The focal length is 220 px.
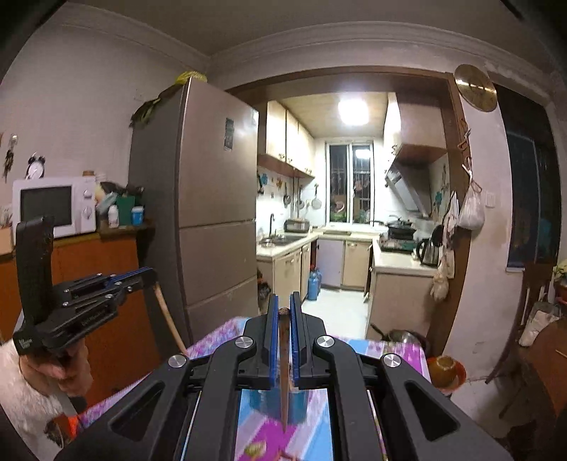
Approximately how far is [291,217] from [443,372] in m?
2.997

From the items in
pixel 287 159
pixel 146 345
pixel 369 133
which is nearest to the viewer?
pixel 146 345

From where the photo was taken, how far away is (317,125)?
274.7 centimetres

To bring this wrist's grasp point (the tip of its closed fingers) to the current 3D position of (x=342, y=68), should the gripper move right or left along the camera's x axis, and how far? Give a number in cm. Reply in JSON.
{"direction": "right", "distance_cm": 38.8}

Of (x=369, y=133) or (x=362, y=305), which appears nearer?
(x=362, y=305)

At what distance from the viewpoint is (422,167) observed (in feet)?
5.676

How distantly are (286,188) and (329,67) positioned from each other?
7.379 ft

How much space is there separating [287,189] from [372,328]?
240.0cm

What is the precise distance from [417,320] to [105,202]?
207.3cm

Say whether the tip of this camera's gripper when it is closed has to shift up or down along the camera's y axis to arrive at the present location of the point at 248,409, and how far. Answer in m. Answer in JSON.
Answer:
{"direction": "down", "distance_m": 0.371}

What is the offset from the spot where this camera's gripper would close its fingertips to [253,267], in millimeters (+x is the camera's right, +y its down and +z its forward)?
(-178, 124, 1214)

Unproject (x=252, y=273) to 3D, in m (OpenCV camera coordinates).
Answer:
(-0.185, 0.198, 1.330)

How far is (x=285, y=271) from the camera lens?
2.002 meters

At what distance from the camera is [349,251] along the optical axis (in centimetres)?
290.0

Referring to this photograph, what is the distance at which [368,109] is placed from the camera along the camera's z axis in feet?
6.645

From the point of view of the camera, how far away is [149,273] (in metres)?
0.202

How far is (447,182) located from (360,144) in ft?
7.176

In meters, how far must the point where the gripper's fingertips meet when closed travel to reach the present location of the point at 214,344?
0.692

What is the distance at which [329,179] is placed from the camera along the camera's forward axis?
3.440 meters

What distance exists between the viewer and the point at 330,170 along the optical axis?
3412 millimetres

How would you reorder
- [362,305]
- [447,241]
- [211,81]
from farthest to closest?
1. [362,305]
2. [211,81]
3. [447,241]

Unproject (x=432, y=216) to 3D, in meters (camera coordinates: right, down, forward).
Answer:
(1.389, -0.237, 1.667)

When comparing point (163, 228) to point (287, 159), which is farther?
point (287, 159)

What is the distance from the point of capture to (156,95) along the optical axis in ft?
3.667

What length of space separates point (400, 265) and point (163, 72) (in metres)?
2.317

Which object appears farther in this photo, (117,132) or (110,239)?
(117,132)

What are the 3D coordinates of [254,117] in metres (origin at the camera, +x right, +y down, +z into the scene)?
(-0.169, -0.762, 1.184)
